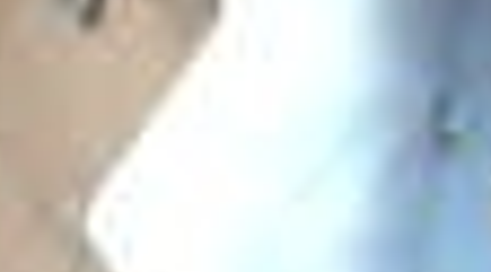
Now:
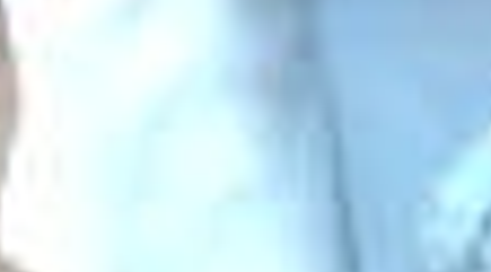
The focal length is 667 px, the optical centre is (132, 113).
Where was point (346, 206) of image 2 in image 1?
out of view
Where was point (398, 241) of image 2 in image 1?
out of view
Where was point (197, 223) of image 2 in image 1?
out of view
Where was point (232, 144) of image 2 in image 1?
out of view
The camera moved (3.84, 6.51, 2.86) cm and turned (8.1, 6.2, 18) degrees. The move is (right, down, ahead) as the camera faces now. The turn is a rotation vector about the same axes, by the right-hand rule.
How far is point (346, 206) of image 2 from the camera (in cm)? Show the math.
Match in image 1: out of view, so can't triangulate
Depth ≈ 25.5 cm
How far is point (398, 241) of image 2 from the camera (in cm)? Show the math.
Match in image 1: out of view, so can't triangulate
Depth ≈ 25.1 cm
